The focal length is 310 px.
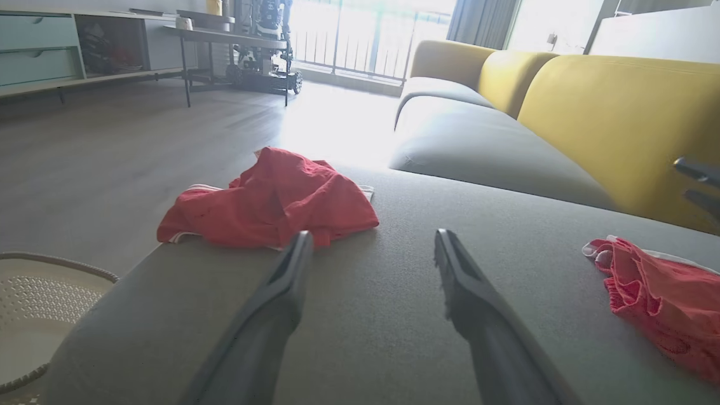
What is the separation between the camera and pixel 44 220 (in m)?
0.90

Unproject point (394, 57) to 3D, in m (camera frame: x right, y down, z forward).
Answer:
(0.385, -1.639, 3.448)

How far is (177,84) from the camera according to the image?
2475mm

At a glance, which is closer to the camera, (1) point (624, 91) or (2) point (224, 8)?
(1) point (624, 91)

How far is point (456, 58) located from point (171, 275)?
271.0 cm

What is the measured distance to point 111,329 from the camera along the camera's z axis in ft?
0.86

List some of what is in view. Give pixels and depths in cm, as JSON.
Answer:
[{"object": "yellow backrest", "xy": [632, 117], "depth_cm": 76.8}]

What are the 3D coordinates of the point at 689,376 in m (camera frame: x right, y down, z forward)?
(0.284, 0.152, 0.249)

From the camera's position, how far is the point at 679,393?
0.24m

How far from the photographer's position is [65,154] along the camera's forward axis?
4.083 ft

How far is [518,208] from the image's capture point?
1.557ft

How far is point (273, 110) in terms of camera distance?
219.6cm

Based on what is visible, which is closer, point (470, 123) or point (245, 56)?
point (470, 123)

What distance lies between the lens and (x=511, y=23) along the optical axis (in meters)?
2.92

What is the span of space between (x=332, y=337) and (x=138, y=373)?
0.473 ft

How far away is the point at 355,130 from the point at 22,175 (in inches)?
62.43

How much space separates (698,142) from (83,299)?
50.58 inches

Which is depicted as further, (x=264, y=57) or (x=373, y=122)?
(x=264, y=57)
